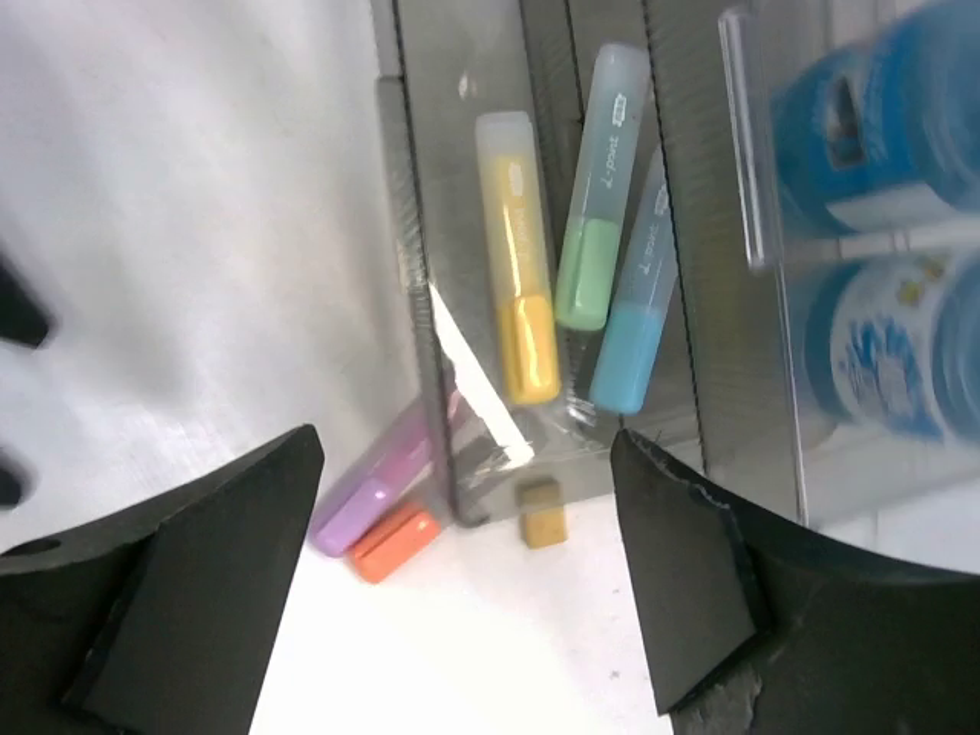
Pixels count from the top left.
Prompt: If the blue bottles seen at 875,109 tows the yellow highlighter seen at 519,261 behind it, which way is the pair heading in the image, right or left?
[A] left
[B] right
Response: [B]

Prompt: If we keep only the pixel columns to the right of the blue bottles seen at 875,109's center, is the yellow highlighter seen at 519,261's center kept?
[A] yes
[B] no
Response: [B]

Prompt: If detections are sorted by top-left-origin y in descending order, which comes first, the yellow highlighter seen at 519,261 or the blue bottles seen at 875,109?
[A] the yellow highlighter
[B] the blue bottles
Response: [A]

